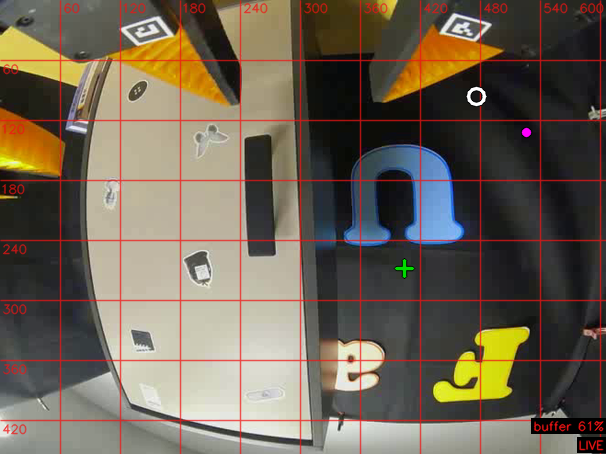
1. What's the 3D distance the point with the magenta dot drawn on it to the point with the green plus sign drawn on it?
~585 mm
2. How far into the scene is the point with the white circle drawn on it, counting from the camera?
I'd say 656 mm.
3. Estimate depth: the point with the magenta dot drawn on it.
About 615 mm from the camera.
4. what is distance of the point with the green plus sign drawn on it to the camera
About 779 mm from the camera.
